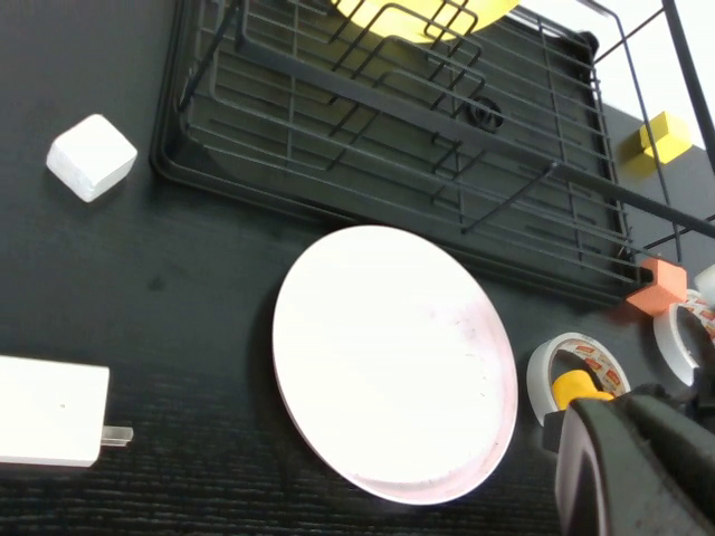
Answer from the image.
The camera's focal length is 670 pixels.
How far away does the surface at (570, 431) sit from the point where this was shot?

0.109 m

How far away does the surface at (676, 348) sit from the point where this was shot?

0.618 m

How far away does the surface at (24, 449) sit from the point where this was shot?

0.324 m

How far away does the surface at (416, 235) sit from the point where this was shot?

0.534 m

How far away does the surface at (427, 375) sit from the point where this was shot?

0.486 m

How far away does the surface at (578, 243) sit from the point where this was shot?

0.619 m

